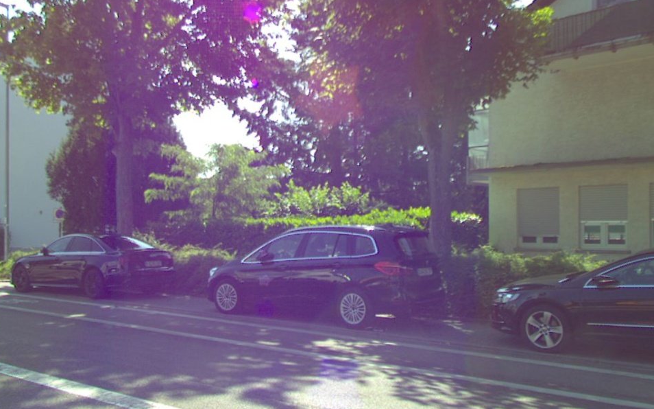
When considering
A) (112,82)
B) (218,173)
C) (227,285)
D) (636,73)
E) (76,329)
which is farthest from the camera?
(218,173)

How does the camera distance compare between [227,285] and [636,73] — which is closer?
[227,285]

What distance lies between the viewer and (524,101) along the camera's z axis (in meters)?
20.7

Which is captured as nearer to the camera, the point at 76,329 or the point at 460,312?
the point at 76,329

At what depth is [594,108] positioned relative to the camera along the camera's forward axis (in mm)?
19318

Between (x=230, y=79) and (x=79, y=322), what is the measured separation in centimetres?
978

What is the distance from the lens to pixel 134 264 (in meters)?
14.5

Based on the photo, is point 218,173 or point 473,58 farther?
point 218,173

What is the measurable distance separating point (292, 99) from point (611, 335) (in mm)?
28949

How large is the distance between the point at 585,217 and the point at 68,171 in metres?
17.5

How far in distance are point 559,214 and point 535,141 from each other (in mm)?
2183

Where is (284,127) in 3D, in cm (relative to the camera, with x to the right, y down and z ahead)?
(-245, -423, 3883)

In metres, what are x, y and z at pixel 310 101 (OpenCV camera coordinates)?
(-1.03, -5.62, 38.75)

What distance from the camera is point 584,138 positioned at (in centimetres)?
1948

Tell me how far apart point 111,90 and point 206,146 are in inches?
166

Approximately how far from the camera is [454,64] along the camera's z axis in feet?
40.9

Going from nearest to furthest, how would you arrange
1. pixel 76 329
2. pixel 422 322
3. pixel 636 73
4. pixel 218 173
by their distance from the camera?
pixel 76 329 → pixel 422 322 → pixel 636 73 → pixel 218 173

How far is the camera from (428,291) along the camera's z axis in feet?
36.2

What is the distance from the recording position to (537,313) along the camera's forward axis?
9322mm

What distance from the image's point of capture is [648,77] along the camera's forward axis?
60.5 ft

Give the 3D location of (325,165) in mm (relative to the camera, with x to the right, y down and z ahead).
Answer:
(-131, -2043, 37262)

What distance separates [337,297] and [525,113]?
1176 cm

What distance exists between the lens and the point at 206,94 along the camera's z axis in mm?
19120
